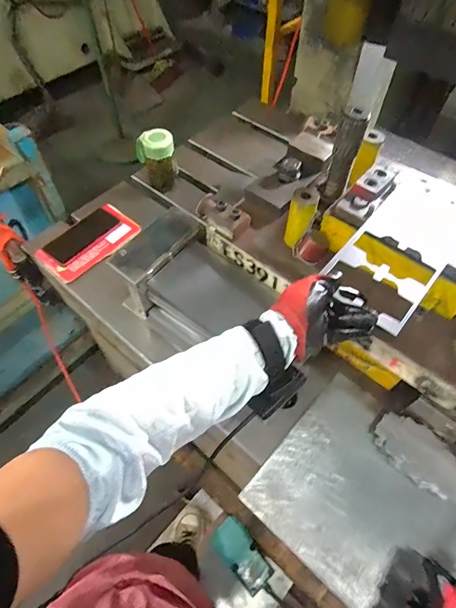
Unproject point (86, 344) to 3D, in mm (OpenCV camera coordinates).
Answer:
(-621, 178, 1622)

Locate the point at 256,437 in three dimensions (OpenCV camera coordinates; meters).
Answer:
(0.044, 0.210, 0.579)

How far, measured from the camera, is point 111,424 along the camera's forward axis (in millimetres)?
305

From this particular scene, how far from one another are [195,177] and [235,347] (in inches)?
27.94

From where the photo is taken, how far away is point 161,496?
1234mm

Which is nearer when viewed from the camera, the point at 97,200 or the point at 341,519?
the point at 341,519

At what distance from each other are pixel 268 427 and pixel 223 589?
881 millimetres

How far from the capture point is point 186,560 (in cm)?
110.4

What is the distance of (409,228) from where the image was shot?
0.53 m

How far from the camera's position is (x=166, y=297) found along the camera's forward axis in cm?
63.1

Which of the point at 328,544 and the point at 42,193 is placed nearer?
the point at 328,544

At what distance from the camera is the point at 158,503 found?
1231mm

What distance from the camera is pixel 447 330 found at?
0.52 metres

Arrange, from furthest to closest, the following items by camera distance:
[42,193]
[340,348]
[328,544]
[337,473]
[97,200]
[42,193]
[97,200]
[340,348]
[337,473]
[328,544]

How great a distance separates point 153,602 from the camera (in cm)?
42.3

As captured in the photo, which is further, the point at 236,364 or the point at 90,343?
the point at 90,343

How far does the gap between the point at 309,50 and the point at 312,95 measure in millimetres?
117

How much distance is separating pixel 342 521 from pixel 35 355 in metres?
1.35

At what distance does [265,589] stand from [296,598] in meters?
0.10

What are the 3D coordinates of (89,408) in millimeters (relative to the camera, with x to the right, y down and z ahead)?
(-115, 87, 307)

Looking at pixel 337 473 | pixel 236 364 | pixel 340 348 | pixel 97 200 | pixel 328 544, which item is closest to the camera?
pixel 236 364

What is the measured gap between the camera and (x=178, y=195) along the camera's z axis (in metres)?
0.91

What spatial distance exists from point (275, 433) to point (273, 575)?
33.53 inches
